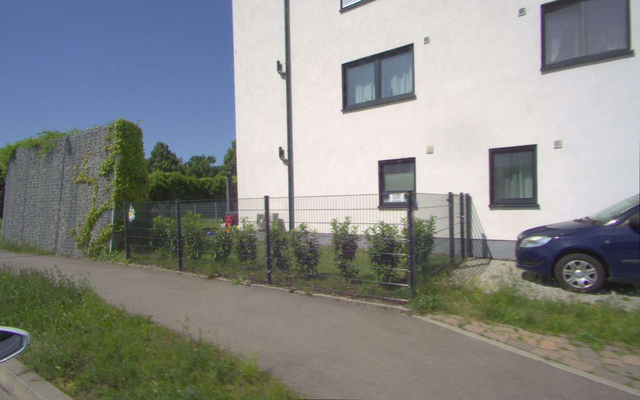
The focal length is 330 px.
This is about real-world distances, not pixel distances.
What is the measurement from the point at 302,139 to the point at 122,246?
6.05 m

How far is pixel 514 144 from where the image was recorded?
24.1 ft

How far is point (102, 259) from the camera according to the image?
866 centimetres

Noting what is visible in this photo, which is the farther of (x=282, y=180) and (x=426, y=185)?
(x=282, y=180)

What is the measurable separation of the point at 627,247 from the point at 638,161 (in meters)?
2.93

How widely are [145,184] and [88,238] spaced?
218 centimetres

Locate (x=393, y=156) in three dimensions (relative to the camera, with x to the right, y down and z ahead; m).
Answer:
(2.00, -1.30, 8.91)

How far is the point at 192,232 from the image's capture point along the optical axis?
752 cm

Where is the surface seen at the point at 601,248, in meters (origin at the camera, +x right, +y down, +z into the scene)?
(3.95, 0.58, 4.60)

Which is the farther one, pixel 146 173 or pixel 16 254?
pixel 16 254

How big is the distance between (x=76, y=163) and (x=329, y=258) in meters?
8.61

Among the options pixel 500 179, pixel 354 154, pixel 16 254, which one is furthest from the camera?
pixel 16 254

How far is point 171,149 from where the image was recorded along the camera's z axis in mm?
57870

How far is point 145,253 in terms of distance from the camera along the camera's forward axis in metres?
8.63

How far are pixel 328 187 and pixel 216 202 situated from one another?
25.3 metres

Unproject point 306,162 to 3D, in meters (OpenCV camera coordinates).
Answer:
(-0.44, -1.36, 10.57)

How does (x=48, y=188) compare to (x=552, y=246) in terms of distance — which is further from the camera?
(x=48, y=188)

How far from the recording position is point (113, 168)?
29.9 feet

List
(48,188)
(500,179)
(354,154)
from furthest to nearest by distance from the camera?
(48,188) → (354,154) → (500,179)

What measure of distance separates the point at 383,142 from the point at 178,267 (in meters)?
6.01

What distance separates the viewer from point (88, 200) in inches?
380

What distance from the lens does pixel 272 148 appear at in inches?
447

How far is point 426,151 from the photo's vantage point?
8401mm
